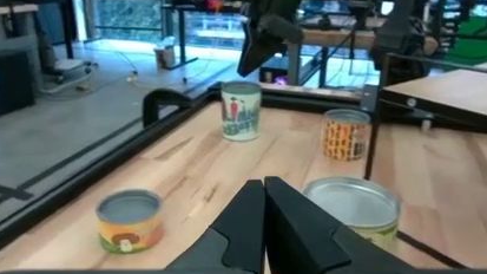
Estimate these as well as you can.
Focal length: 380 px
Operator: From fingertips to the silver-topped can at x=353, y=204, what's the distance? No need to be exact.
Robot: 18 cm
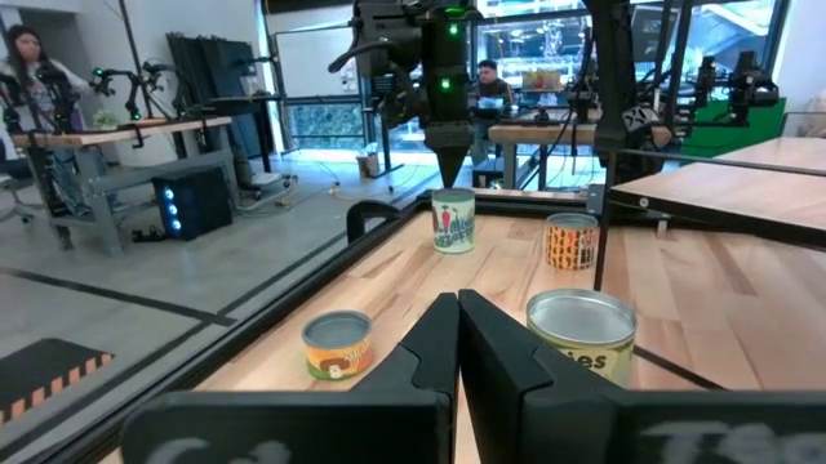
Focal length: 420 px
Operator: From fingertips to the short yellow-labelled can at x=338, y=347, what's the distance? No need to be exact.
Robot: 27 cm
